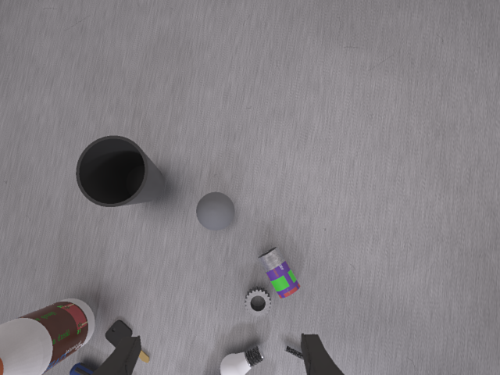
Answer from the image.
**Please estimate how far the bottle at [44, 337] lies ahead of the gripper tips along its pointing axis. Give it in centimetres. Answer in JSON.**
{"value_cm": 13.0}

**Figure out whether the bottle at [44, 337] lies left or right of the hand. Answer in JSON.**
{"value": "left"}

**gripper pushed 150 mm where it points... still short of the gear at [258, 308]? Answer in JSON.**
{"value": true}

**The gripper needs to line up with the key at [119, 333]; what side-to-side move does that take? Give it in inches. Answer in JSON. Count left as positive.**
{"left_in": 5.2}

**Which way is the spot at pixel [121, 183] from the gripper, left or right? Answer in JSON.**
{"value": "left"}

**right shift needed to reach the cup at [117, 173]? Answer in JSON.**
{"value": false}

